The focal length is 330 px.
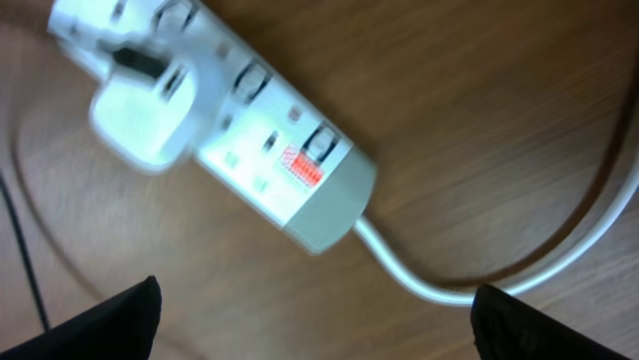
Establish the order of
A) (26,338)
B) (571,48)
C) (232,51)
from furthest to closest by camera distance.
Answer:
(26,338) → (571,48) → (232,51)

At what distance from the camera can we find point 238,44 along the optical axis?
7.39 inches

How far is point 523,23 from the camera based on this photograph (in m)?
0.205

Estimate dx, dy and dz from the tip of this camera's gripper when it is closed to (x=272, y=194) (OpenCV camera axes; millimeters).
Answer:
(-27, -26, 103)

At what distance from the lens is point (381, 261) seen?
0.234 metres

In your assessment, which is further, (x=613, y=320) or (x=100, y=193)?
(x=613, y=320)

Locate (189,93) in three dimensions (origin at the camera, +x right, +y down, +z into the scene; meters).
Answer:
(-0.060, -0.040, 0.151)

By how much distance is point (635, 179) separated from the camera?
0.223 m

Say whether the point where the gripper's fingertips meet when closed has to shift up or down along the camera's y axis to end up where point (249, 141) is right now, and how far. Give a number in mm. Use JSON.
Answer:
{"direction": "up", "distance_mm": 57}

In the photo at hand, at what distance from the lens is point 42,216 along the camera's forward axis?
0.730ft

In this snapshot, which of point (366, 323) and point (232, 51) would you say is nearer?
point (232, 51)

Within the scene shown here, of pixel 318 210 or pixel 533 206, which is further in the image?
pixel 533 206

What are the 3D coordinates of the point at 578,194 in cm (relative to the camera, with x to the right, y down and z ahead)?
(18.7, 1.1, 22.8)

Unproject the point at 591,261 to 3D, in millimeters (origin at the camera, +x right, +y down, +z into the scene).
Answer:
(205, 61, 239)

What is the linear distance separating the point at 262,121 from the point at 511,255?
202mm

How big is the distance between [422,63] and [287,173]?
11.3 centimetres

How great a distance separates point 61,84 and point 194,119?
11.9 cm

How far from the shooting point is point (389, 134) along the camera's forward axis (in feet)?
0.711

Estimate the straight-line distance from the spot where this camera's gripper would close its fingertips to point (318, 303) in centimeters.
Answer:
15.6

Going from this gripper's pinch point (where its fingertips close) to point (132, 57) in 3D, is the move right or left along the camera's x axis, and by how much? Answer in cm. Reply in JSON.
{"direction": "left", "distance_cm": 7.3}

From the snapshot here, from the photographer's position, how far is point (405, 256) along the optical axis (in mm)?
234

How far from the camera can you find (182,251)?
0.753 feet

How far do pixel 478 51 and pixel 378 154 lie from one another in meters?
0.092

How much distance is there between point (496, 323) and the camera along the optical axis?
0.267 ft

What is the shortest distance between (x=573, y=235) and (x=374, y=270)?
14.6 centimetres

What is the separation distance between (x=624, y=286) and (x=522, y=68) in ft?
0.610

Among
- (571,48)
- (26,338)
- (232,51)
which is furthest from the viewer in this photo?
(26,338)
